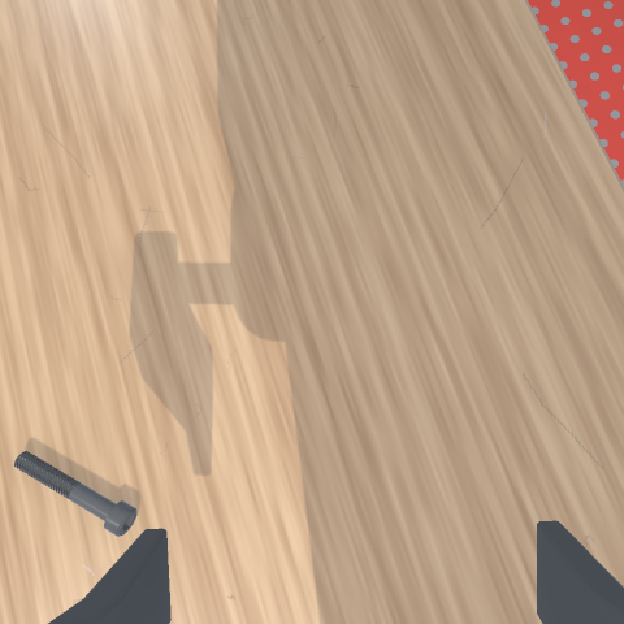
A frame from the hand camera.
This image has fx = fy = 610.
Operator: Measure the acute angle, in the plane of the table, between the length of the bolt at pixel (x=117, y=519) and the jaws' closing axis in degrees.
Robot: 28 deg
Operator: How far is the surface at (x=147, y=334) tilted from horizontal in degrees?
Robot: 0 deg
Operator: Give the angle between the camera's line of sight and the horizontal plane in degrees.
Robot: 74 deg
